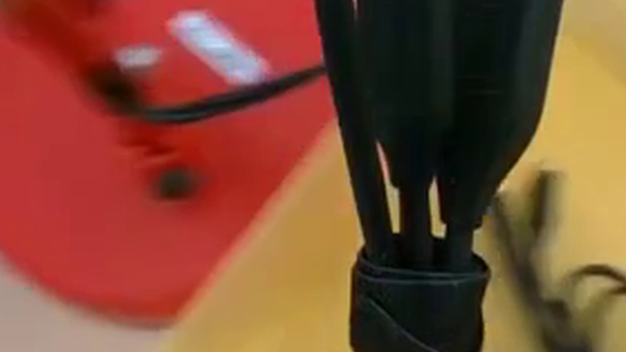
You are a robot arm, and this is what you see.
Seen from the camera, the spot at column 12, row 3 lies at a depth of 0.137 m.
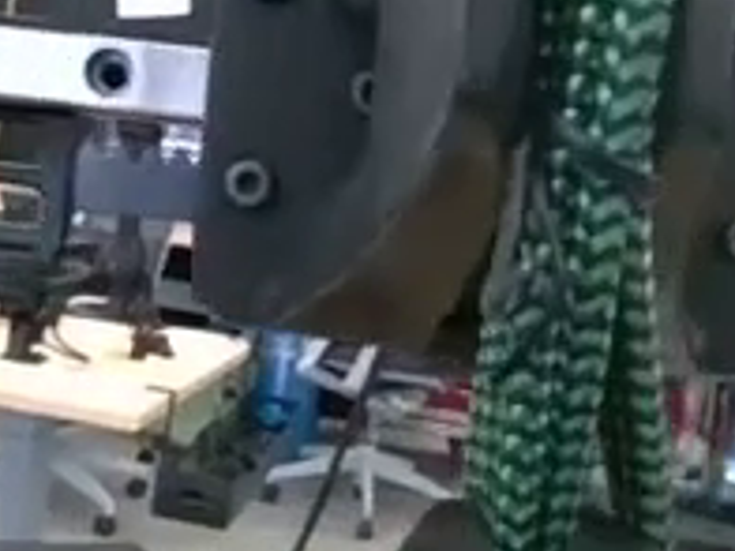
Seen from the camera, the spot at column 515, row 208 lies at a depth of 0.100 m.
